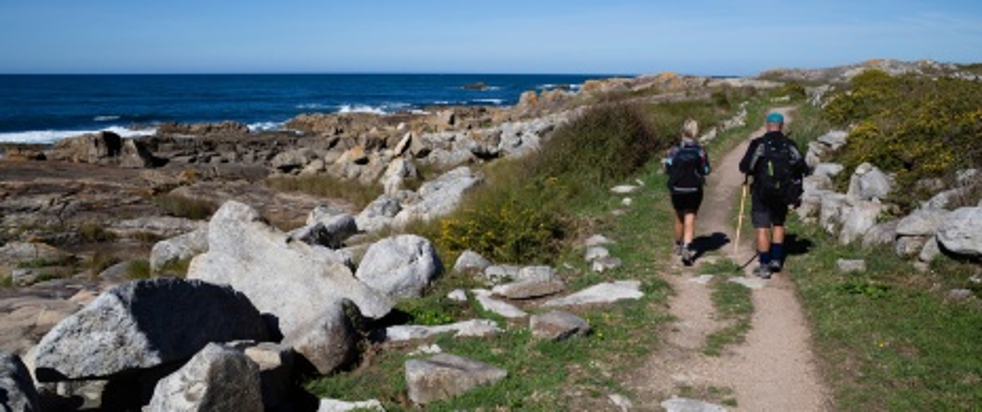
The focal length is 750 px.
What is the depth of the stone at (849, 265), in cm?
990.6
